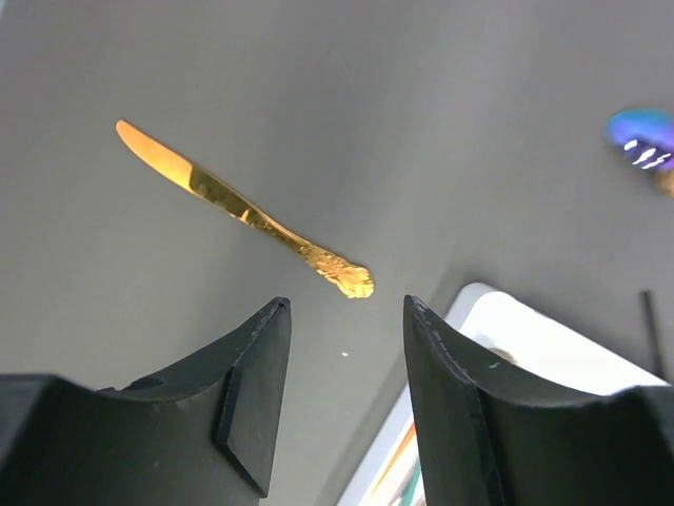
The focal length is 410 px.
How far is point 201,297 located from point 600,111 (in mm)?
360

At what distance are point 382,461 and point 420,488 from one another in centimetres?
4.5

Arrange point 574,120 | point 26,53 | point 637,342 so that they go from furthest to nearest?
point 637,342
point 574,120
point 26,53

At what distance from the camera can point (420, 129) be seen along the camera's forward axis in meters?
0.324

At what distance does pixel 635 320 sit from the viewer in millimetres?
368

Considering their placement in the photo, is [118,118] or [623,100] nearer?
[118,118]

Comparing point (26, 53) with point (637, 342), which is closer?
point (26, 53)

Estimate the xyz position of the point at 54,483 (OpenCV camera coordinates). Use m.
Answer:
(-0.026, 0.021, 0.037)

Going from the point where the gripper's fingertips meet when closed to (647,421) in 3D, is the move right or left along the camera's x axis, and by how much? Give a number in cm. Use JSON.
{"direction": "right", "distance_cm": 2.3}

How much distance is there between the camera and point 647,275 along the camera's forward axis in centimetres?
36.3

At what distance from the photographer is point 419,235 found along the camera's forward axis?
0.336 metres

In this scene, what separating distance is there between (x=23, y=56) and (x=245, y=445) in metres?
0.338

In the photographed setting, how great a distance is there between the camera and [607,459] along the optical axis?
37 mm

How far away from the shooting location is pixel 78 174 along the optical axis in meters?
0.302

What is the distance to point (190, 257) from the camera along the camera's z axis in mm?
319

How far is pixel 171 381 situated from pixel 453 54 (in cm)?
32.4

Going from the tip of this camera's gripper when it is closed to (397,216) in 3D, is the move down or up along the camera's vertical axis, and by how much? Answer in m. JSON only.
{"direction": "up", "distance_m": 0.049}

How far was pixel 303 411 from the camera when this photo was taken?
1.144ft

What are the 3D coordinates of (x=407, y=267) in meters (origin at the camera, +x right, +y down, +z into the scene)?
(0.053, 0.011, 0.339)

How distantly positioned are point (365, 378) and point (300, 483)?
0.111 m

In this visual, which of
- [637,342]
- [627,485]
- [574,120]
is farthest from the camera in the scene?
[637,342]

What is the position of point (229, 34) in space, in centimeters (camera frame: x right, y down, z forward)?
(-8.3, -16.1, 29.9)

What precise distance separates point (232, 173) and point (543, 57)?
0.264 meters

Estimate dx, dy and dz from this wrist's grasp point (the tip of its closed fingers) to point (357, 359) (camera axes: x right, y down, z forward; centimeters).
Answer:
(1.2, 7.0, 19.7)

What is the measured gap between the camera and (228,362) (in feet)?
0.285

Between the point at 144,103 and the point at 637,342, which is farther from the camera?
the point at 637,342

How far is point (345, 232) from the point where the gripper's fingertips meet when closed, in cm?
18.4
